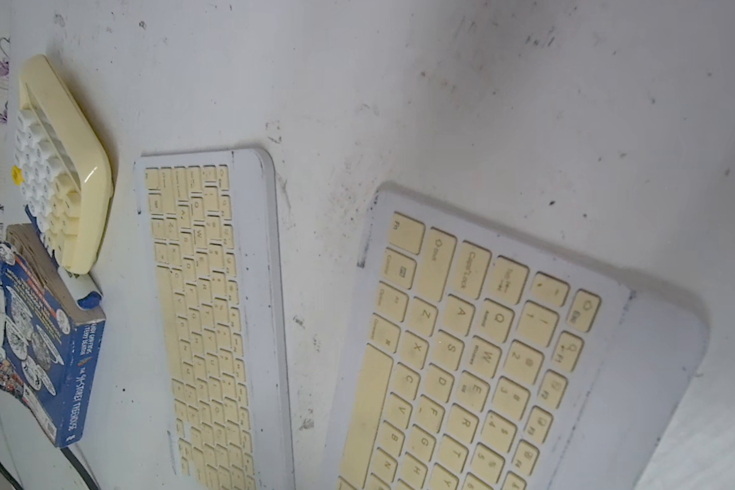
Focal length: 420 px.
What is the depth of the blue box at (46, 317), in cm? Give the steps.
Physical span ≈ 21.8 cm
Edges: (41, 243), (56, 446)
Span in the image = sqrt((56 - 41)^2 + (446 - 243)^2) = 204 px
Distance = focal length * physical span / span in the image = 420 * 21.8 / 204 = 44.9 cm
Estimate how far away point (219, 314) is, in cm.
29.6
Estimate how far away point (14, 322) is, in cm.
45.3
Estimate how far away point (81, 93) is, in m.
0.352
